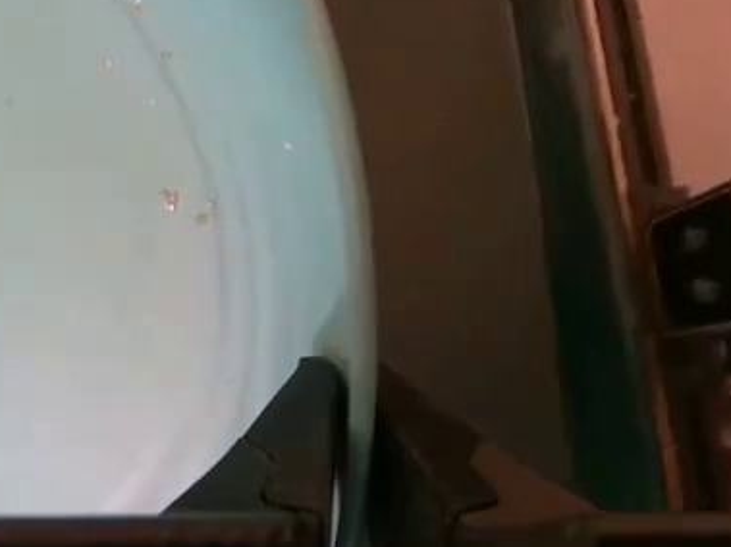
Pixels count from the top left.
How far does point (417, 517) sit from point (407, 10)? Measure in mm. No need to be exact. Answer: 282
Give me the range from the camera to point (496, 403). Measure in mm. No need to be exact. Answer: 259
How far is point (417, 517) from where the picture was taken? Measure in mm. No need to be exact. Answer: 67
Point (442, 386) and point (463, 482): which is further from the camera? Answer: point (442, 386)
